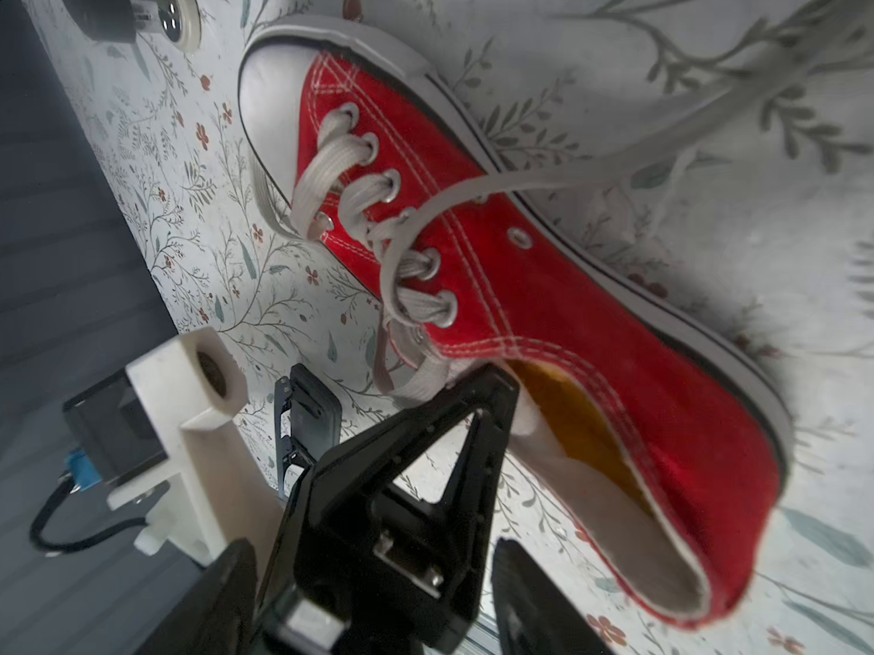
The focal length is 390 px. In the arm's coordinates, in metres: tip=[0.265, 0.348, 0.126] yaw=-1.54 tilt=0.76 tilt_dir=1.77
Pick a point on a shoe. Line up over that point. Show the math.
Shoe: pixel (655, 435)
Spot straight below the gripper: (520, 406)
Offset right in the picture ≈ 0.038 m
Offset up in the picture ≈ 0.019 m (measured in the arm's xy plane; from this camera angle, the point appears below the landing spot)
Picture right, in the arm's axes = (cos(yaw), sin(yaw)) = (cos(-1.54), sin(-1.54)) = (0.031, -1.000)
Picture up, in the arm's axes = (-sin(yaw), cos(yaw)) = (1.000, 0.031)
Move = offset right × picture right + offset up × picture up = 0.038 × (0.031, -1.000) + 0.019 × (1.000, 0.031) = (0.020, -0.037) m
New position = tip + move = (0.265, 0.348) + (0.020, -0.037) = (0.285, 0.311) m
Length of the move = √(0.020² + (-0.037)²) = 0.042 m
Already lined up (within 0.02 m)? 0.042 ≥ 0.02, so no
